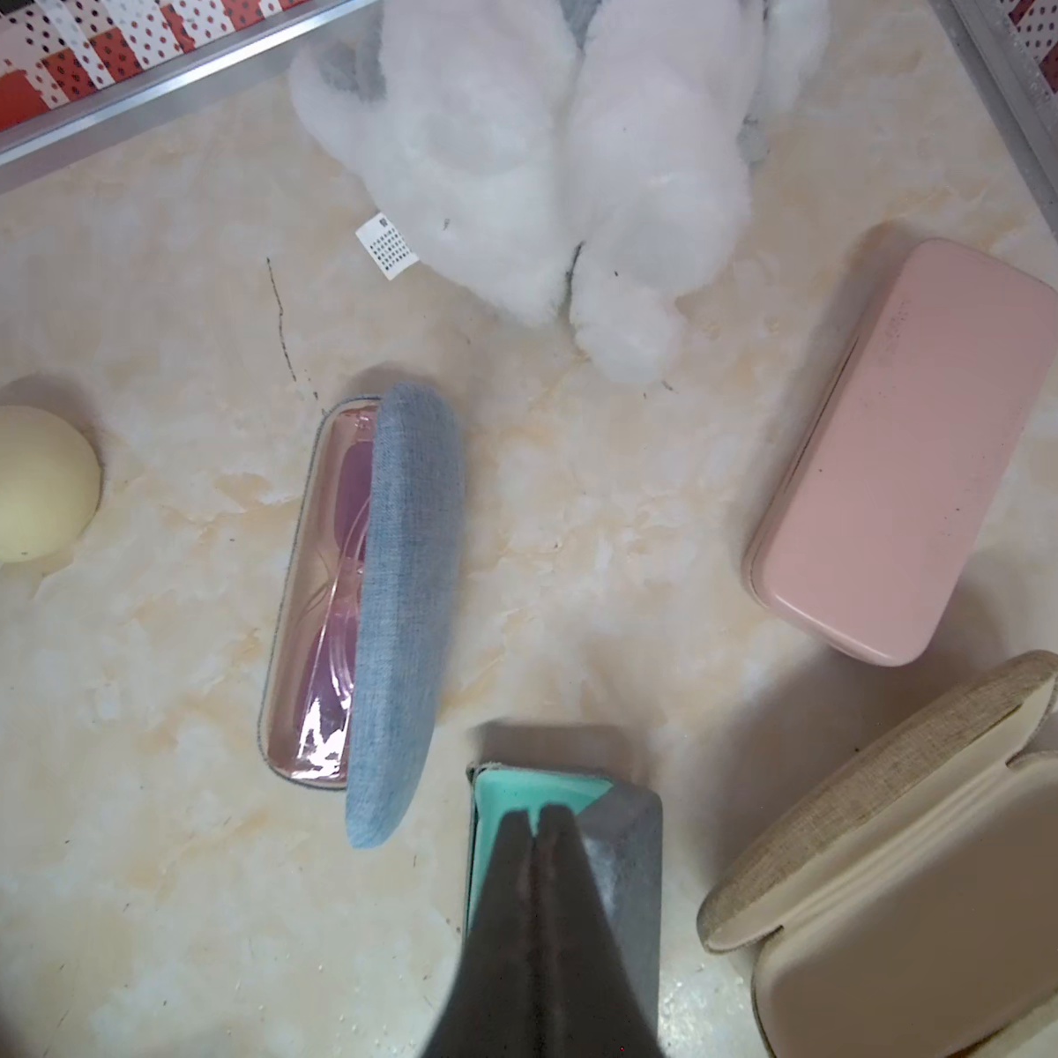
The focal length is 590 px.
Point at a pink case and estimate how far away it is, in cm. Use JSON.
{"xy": [875, 516], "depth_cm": 24.5}
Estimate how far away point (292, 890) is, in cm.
26.9
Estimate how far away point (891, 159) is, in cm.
30.0
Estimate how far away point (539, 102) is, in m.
0.184
